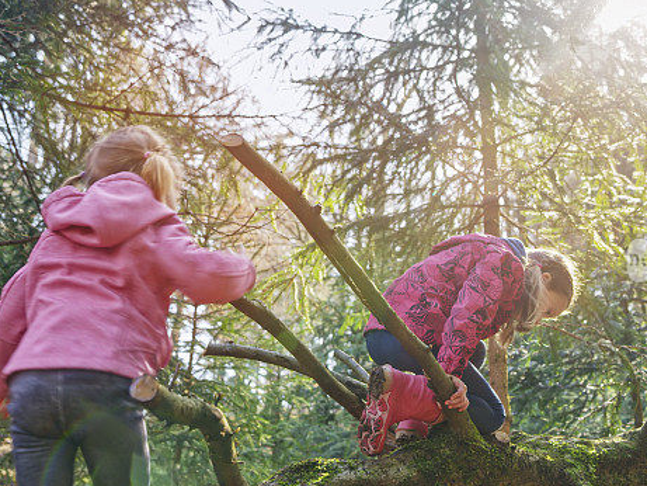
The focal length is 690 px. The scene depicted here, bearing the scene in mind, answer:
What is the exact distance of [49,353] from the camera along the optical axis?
1.72 metres

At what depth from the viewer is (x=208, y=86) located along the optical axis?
527 cm

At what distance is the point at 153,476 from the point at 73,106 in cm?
584

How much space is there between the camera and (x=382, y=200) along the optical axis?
5369 mm

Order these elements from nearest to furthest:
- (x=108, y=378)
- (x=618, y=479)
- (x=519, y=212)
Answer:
1. (x=108, y=378)
2. (x=618, y=479)
3. (x=519, y=212)

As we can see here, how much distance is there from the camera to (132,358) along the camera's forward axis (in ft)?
5.80

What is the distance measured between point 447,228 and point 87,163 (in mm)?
3665

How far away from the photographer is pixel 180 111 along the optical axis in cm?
506

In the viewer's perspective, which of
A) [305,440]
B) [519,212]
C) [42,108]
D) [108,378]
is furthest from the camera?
[305,440]

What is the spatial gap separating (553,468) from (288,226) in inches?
147

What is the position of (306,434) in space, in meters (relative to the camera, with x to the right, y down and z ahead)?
(-0.25, 2.89, 10.34)

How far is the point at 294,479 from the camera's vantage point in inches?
99.0

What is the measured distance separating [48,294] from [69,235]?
0.17 m

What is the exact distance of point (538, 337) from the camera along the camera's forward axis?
6.30 meters

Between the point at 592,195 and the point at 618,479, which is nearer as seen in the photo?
the point at 618,479

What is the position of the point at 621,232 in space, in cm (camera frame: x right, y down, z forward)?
(240, -9, 539)

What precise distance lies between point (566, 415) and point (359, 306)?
7.70ft

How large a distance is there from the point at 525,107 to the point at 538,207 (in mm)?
814

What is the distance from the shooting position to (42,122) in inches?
201

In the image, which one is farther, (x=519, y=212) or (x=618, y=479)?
(x=519, y=212)

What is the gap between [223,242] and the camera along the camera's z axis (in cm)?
543

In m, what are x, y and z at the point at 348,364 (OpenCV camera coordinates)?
(0.14, 0.64, 3.62)

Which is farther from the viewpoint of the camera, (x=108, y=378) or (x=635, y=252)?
(x=635, y=252)
